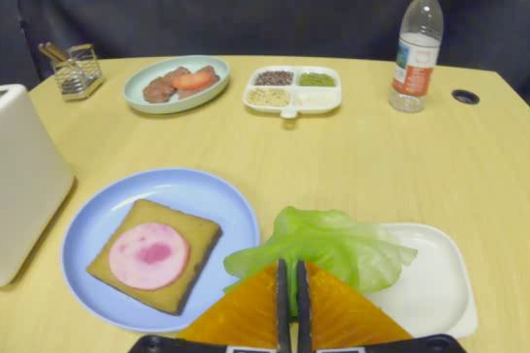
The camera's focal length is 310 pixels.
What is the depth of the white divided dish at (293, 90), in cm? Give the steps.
Actual size: about 16.6 cm
Edges: (243, 92), (341, 92)
Size in pixels = 341 - 243 = 98 px
Depth = focal length * actual size / size in pixels = 310 * 16.6 / 98 = 52.5 cm
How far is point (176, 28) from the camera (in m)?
0.738
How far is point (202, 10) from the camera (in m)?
0.713
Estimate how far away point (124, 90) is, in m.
0.505
